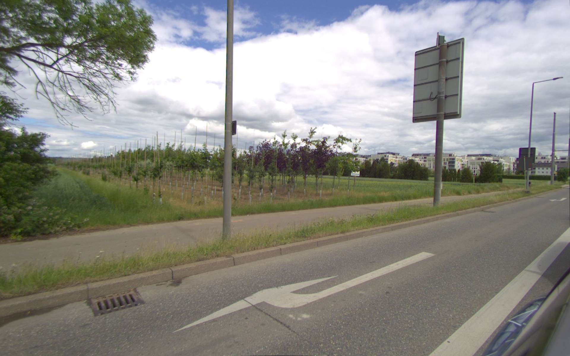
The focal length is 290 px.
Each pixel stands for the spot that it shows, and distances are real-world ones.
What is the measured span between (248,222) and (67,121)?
21.7ft

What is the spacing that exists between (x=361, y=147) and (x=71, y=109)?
20.6 m

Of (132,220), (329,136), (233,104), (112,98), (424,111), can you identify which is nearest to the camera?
(233,104)

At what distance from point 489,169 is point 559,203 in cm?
5266

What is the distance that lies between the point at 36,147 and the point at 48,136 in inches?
17.6

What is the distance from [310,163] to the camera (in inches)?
1022

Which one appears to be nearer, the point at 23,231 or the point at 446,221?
the point at 23,231

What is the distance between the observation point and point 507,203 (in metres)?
15.9

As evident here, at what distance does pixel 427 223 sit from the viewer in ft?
30.0

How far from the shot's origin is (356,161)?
25.4 metres

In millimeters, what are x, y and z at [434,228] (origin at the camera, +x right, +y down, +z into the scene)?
(4289, 1452, 8225)

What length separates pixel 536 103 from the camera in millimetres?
27526

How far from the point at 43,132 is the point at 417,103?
15362 mm

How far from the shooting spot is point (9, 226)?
7861mm

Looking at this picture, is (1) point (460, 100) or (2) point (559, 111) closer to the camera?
(1) point (460, 100)

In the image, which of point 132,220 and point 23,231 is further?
point 132,220

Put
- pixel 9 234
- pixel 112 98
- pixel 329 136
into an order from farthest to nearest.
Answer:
pixel 329 136
pixel 112 98
pixel 9 234

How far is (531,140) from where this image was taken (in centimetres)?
2763

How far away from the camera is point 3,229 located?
7.66 m

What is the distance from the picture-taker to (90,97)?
9846mm

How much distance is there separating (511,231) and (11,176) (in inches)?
542

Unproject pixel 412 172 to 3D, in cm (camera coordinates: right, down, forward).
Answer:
(3249, -60, 7277)

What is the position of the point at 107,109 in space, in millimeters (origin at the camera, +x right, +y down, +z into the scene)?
(-5629, -2016, 9539)
